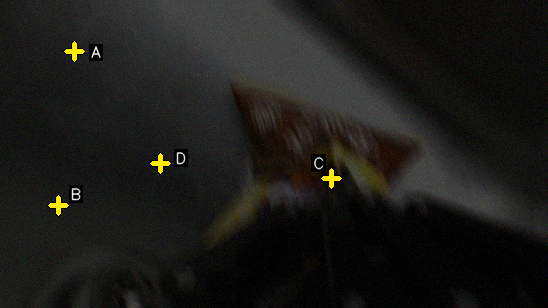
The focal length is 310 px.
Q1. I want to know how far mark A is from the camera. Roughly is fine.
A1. That's 0.20 meters.

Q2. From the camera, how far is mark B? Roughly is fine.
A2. I'd estimate 0.21 meters.

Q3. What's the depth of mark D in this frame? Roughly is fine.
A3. It's 0.21 meters away.

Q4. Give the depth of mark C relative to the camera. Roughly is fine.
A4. Somewhere near 0.15 meters.

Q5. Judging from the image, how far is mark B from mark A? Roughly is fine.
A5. Straight line: 0.10 meters.

